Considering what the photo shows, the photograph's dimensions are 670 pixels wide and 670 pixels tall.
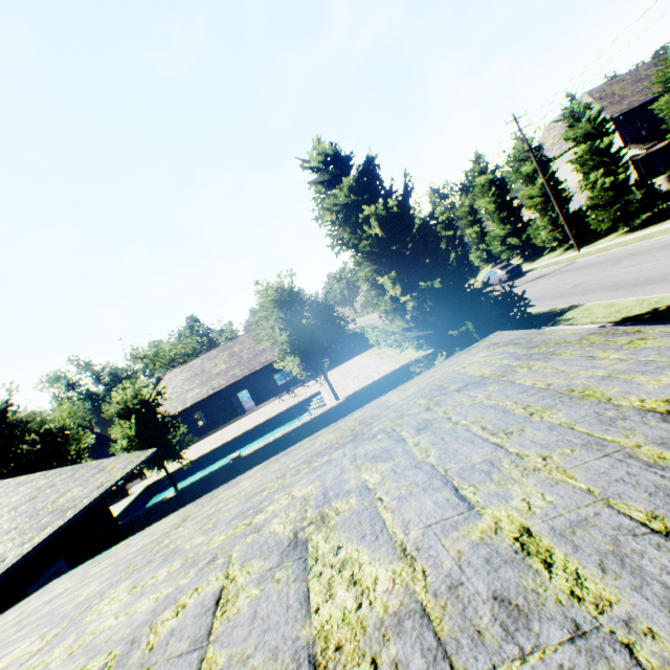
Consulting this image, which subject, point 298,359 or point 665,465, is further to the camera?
point 298,359

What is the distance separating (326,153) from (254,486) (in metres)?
11.1

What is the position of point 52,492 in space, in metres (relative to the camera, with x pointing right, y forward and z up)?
(-6.71, 7.97, -3.75)

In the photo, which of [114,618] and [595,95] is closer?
[114,618]

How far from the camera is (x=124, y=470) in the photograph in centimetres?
868

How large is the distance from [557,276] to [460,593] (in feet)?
86.4

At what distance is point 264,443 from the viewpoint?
1585 cm

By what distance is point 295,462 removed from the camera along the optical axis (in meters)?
3.47

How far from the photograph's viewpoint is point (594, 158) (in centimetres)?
2356

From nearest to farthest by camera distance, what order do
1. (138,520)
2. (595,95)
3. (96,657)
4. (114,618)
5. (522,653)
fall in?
1. (522,653)
2. (96,657)
3. (114,618)
4. (138,520)
5. (595,95)

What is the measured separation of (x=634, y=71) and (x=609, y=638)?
170ft

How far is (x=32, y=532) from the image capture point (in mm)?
6000

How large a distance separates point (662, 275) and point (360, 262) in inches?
473

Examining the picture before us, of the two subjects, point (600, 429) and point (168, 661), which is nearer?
point (168, 661)

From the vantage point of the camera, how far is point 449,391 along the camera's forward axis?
10.4 ft

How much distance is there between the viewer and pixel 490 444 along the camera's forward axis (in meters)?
1.90

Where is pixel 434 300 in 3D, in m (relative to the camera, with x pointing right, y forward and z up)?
(3.12, 10.47, 1.06)

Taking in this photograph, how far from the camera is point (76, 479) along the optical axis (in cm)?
861

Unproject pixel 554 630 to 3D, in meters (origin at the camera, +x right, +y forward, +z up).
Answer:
(0.55, 0.85, -0.75)

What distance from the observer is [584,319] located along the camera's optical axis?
1254cm

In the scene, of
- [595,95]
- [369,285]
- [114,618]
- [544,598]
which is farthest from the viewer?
[595,95]

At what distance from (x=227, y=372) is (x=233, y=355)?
7.97 feet

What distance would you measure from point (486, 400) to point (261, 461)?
14999 millimetres
